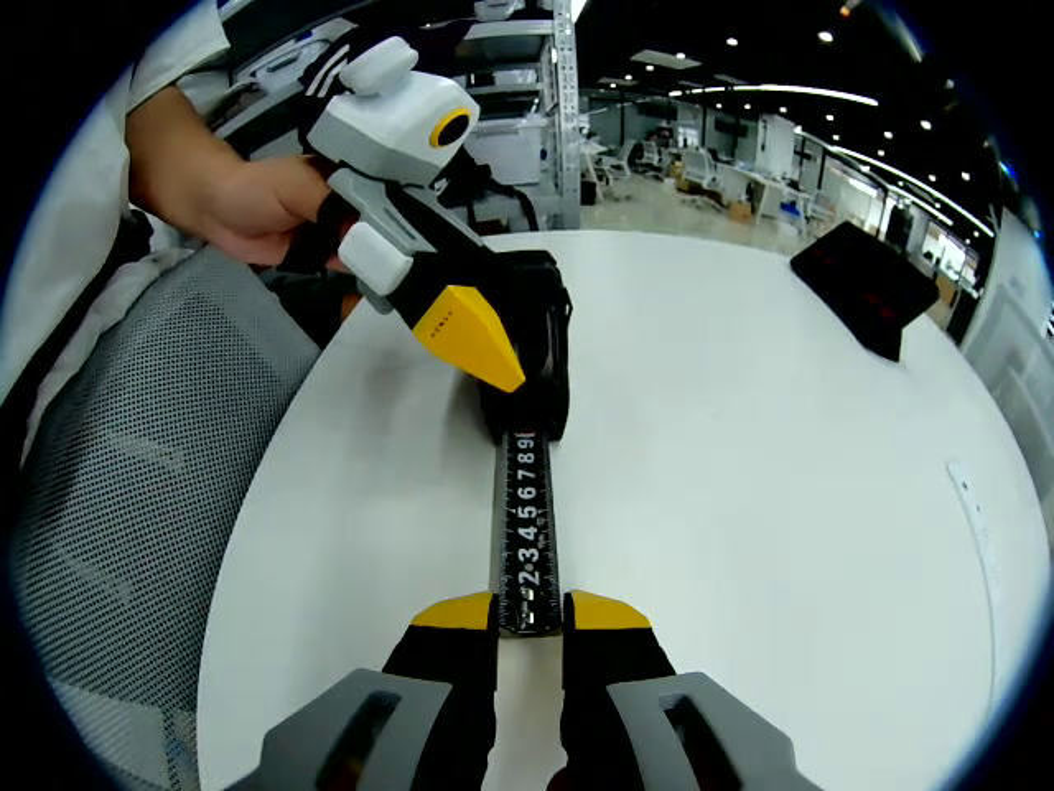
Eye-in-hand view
### i need the depth for the tape measure
Approx. 0.120m.

### the tape measure how wide
Approx. 0.021m.

